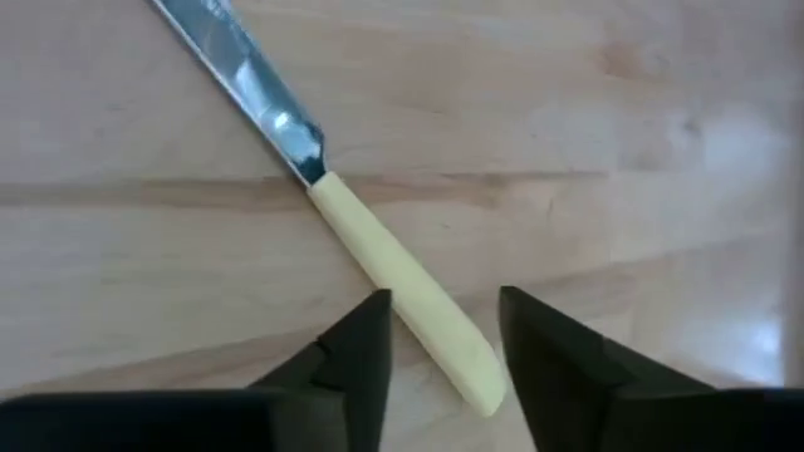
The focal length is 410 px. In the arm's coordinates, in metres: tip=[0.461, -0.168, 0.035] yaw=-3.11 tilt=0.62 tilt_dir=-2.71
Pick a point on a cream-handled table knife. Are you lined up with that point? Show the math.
Cream-handled table knife: at (378, 245)
Going straight down, the gripper lands at: (391, 280)
Error right in the image ~ -0.003 m
Error up in the image ~ 0.011 m
Image right, in the arm's axes = (cos(yaw), sin(yaw)) = (cos(-3.11), sin(-3.11)) = (-1.000, -0.032)
Image up, in the arm's axes = (-sin(yaw), cos(yaw)) = (0.032, -1.000)
Move = error right * image right + error up * image up = -0.003 * (-1.000, -0.032) + 0.011 * (0.032, -1.000) = (0.003, -0.011) m
New position = tip + move = (0.461, -0.168) + (0.003, -0.011) = (0.464, -0.179) m
Length of the move = sqrt(0.003**2 + (-0.011)**2) = 0.011 m
Lined up (within 0.02 m)? 0.011 < 0.02, so yes
